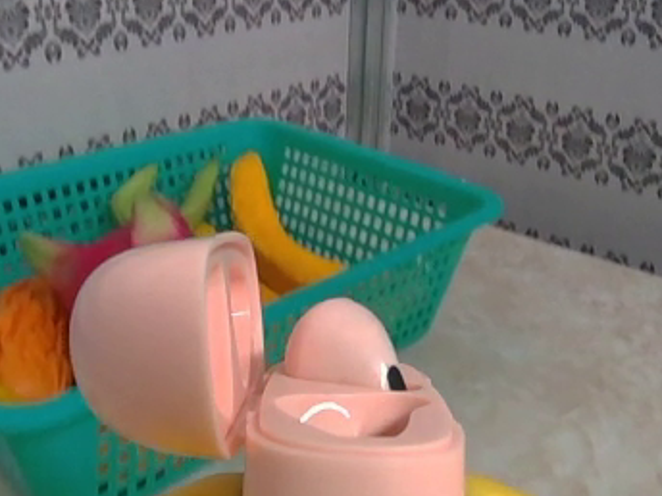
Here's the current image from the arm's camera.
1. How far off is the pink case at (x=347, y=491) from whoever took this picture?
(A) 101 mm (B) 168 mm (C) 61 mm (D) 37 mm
C
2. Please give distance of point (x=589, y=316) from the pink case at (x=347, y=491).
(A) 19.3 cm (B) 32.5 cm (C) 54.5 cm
C
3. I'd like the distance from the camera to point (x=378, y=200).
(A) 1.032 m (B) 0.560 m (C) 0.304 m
B
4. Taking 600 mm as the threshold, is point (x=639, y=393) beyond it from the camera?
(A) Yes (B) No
B
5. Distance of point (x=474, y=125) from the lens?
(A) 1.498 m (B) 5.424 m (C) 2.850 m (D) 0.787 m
D
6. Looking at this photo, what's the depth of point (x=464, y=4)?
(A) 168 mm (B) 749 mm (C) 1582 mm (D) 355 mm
B
